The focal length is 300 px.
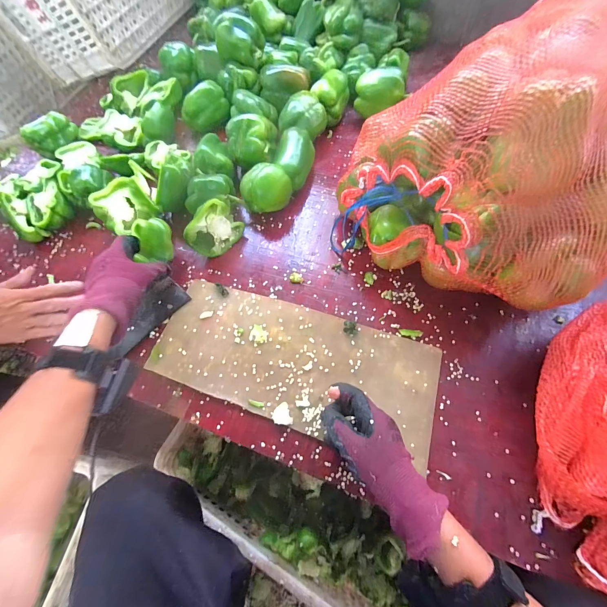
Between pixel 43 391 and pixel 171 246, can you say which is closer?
pixel 43 391

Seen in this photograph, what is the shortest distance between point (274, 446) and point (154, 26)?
1072 mm

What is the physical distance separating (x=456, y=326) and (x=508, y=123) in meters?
0.282

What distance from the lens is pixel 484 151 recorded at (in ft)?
1.111

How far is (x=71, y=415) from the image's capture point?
287mm

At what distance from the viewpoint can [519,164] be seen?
32.0cm

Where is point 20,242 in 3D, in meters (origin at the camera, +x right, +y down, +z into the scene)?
(-0.541, -0.117, 0.568)

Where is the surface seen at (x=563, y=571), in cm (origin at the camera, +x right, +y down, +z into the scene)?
(28.7, 29.6, 32.9)

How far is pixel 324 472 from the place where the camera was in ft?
1.300

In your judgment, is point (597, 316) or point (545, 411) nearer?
point (545, 411)

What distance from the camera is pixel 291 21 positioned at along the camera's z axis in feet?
2.377

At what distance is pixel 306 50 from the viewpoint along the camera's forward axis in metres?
0.677

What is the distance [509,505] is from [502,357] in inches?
7.70

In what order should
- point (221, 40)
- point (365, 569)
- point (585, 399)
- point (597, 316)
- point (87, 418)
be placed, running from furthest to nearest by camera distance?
point (221, 40) > point (365, 569) > point (597, 316) > point (585, 399) > point (87, 418)

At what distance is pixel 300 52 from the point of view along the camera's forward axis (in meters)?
0.691

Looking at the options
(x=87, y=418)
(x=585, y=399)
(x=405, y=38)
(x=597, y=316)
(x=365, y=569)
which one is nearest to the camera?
(x=87, y=418)

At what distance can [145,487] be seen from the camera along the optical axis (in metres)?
0.337

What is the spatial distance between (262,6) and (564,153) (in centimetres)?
74.7

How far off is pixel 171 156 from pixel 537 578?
2.634 ft

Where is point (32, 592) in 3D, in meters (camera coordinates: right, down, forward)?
(-0.193, 0.205, 0.211)

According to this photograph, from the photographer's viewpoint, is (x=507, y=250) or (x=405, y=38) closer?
(x=507, y=250)

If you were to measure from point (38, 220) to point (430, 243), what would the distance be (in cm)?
68.1

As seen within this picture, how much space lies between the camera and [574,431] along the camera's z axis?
0.347m
